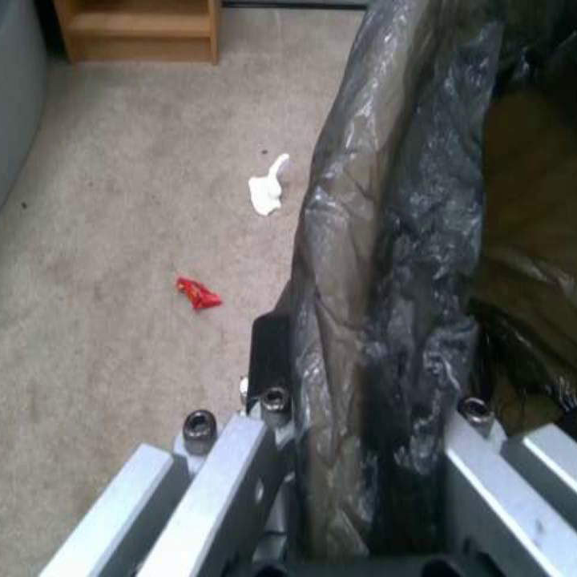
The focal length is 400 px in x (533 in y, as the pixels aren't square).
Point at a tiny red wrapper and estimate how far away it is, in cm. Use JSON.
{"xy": [201, 297], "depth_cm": 68.5}
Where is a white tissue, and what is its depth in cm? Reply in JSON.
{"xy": [265, 187], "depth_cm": 81.6}
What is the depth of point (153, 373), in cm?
61.7
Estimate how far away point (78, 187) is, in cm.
83.1
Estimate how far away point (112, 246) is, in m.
0.751
